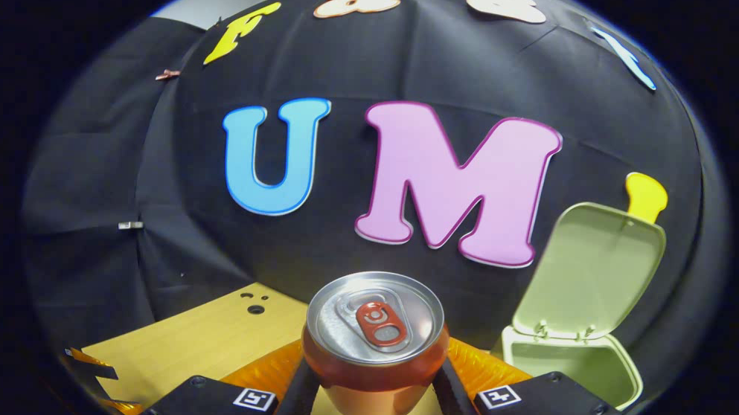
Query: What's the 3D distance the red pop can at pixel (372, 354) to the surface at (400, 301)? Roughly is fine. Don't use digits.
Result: three centimetres
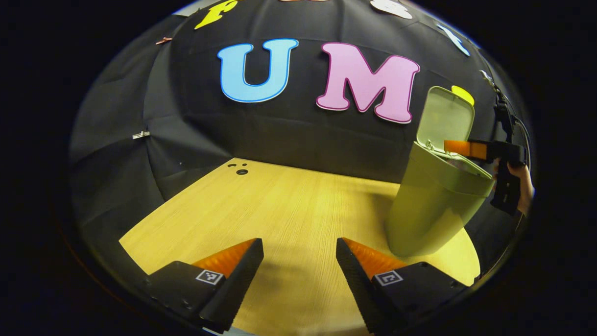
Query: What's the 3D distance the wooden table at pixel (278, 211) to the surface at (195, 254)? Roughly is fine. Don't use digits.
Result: twenty-nine centimetres
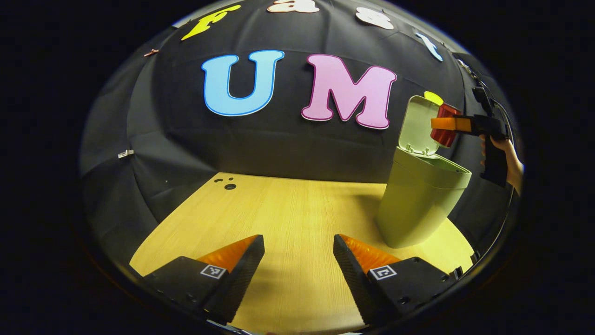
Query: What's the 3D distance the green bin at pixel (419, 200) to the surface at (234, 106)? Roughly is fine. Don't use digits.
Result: sixty-six centimetres
